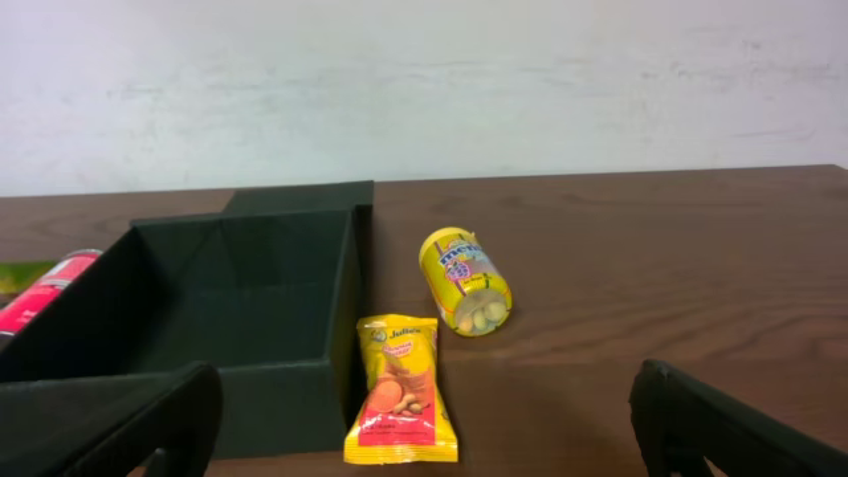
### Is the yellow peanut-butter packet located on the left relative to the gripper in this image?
yes

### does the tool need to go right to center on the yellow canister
yes

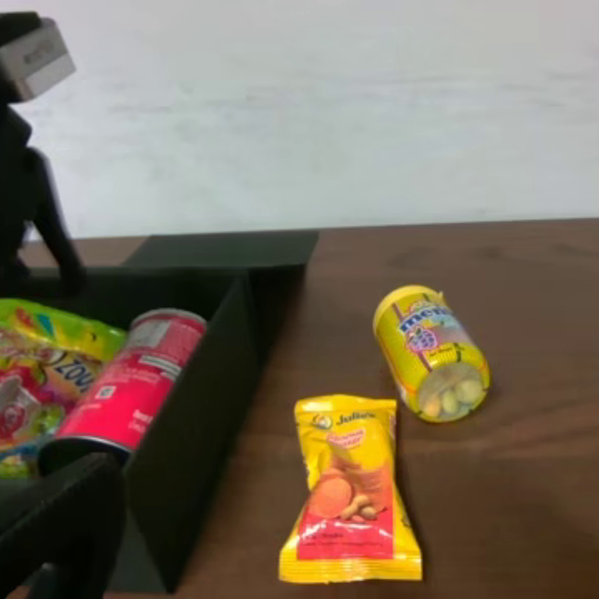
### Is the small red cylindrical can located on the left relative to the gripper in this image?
yes

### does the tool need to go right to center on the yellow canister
yes

